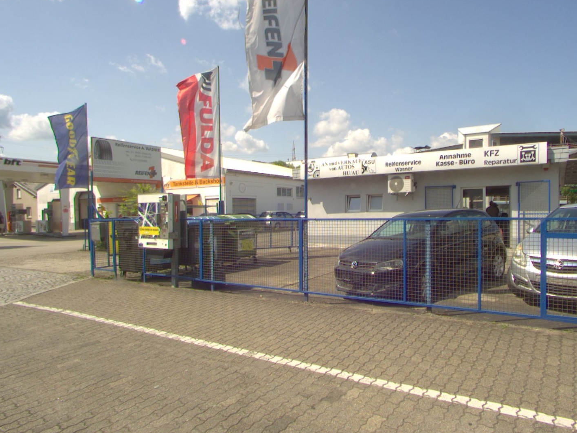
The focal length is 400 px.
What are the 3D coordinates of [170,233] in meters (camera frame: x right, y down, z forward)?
(-2.20, 0.30, 7.74)

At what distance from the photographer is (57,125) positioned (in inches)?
693

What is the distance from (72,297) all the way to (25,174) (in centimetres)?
2760

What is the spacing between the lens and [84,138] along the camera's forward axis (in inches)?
706

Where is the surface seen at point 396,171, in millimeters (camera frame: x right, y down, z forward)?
(3945, -1567, 14291)

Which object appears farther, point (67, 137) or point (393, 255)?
point (67, 137)

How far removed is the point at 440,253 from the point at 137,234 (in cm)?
649

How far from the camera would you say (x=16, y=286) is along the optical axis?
8.83 m

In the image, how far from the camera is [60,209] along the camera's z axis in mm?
30287

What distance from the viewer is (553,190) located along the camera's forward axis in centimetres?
1196

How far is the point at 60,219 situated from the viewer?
30.3 metres

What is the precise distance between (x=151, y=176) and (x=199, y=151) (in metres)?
2.36

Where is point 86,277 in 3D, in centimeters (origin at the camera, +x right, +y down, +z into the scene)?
(-469, 137, 976)

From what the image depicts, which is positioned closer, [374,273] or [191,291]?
[374,273]

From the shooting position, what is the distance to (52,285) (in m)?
8.70

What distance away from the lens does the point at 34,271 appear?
35.6ft

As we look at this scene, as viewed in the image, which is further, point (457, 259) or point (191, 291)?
point (191, 291)

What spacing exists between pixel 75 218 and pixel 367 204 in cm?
3715

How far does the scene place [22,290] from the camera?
822 centimetres

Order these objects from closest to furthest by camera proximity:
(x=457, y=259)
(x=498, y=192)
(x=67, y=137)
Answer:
(x=457, y=259) → (x=67, y=137) → (x=498, y=192)

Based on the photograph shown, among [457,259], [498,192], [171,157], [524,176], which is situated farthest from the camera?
[171,157]

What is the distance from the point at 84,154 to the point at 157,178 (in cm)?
858

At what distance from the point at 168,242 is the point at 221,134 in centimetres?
641
